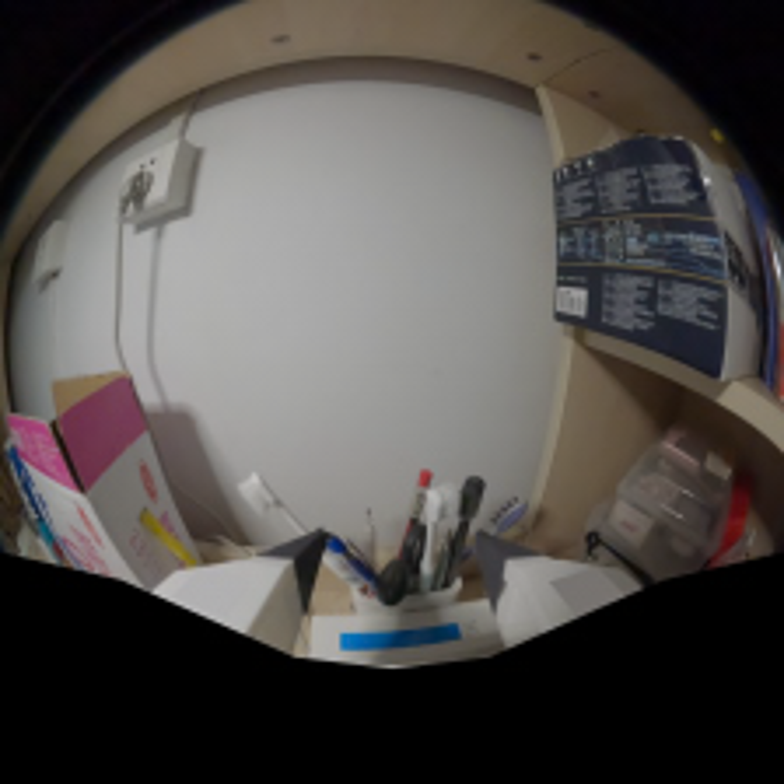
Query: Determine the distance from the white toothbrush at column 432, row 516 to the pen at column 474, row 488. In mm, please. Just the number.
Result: 30
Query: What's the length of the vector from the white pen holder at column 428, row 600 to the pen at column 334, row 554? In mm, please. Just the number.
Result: 93
